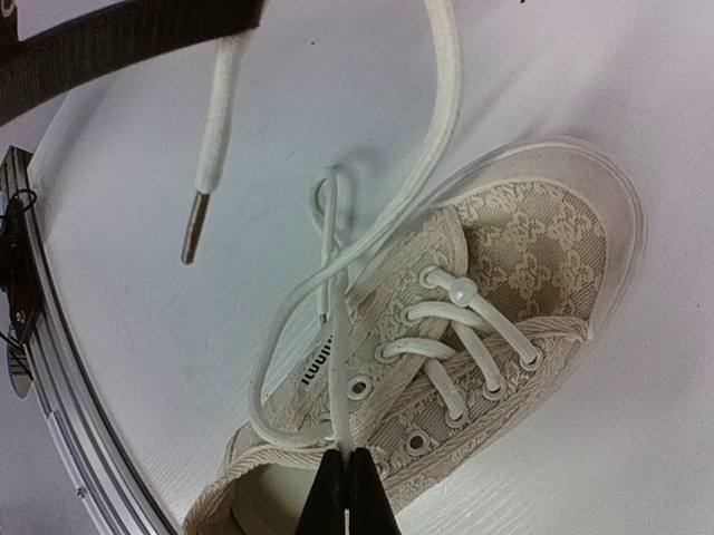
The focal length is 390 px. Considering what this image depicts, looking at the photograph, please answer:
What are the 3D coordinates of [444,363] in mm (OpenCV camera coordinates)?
(31, 32, 122)

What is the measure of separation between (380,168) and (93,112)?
36.2cm

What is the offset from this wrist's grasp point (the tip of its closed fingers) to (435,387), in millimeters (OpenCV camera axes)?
(26, -12, 26)

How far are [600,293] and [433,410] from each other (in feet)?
0.23

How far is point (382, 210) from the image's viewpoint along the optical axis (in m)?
0.20

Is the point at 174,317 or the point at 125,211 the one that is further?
the point at 125,211

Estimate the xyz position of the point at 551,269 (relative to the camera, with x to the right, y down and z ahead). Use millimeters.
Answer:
(75, 0, 130)

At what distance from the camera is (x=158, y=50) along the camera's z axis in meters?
0.05

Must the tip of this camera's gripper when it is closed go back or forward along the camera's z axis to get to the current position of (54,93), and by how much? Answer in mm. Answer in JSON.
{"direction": "back", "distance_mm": 51}

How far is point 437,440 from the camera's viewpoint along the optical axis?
0.385 feet

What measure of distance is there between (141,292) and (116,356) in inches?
2.41

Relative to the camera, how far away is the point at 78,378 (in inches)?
10.98

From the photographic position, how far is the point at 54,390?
28.8 cm

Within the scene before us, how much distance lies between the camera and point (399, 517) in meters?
0.17

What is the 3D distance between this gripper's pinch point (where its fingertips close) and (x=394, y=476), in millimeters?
29

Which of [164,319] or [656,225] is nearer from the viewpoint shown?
[656,225]

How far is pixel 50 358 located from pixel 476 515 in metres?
0.39

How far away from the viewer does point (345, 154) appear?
21.3 centimetres

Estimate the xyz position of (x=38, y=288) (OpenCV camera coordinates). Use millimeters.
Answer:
(-335, 21, 321)

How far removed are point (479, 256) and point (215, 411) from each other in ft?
0.60

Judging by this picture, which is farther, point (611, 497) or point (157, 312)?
point (157, 312)

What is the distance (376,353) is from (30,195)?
20.00 inches

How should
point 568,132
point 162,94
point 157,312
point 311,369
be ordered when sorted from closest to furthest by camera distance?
1. point 311,369
2. point 568,132
3. point 157,312
4. point 162,94

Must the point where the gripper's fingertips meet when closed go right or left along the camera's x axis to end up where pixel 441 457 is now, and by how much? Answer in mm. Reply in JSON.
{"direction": "right", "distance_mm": 29}

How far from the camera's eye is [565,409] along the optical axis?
15.2 centimetres

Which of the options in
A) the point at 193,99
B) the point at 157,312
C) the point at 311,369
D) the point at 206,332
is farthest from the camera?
the point at 193,99

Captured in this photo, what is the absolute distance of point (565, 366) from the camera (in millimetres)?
117
